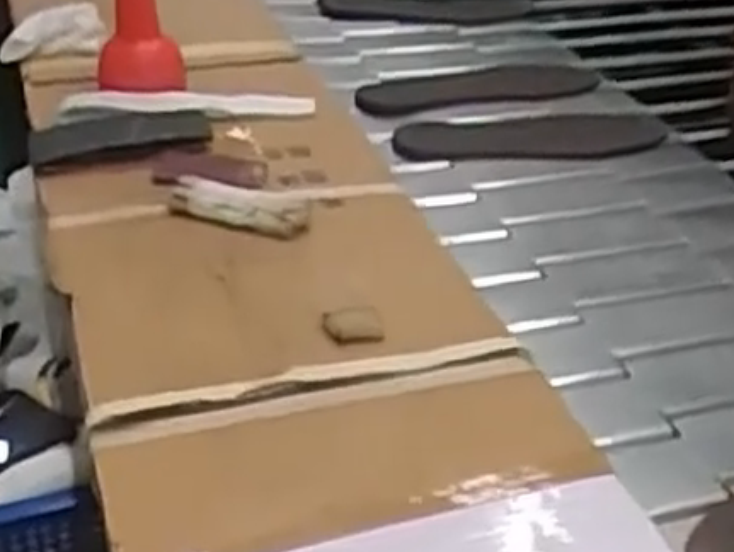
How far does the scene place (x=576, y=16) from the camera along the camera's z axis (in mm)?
1350

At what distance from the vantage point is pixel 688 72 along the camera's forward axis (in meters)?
1.203

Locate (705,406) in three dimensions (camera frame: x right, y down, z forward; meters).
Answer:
(0.209, 0.081, 0.733)

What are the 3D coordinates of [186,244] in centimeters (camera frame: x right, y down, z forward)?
(-12.0, -2.1, 81.6)

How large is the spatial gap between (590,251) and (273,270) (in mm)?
257

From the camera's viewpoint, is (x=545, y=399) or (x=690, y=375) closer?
(x=545, y=399)

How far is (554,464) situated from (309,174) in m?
0.355

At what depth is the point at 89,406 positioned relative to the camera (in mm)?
658

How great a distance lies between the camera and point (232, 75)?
1.089 metres

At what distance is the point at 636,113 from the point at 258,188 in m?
0.422

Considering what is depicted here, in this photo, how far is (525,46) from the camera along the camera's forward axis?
1279 millimetres

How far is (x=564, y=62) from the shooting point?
121.8 centimetres

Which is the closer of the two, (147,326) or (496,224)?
(147,326)

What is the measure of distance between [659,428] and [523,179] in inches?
13.51

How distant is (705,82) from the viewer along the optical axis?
1.176 metres

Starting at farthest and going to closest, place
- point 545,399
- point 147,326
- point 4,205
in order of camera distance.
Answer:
point 4,205
point 147,326
point 545,399

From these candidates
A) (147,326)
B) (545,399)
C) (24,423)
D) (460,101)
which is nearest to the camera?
(545,399)

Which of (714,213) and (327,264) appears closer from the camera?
(327,264)

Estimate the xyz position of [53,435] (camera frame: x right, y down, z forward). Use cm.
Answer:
(-22.2, 11.3, 88.1)

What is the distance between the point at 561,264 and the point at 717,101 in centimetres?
35.5

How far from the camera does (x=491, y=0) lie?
140.3 centimetres

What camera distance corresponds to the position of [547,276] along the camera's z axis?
0.868 metres

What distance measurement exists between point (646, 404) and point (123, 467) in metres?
0.317
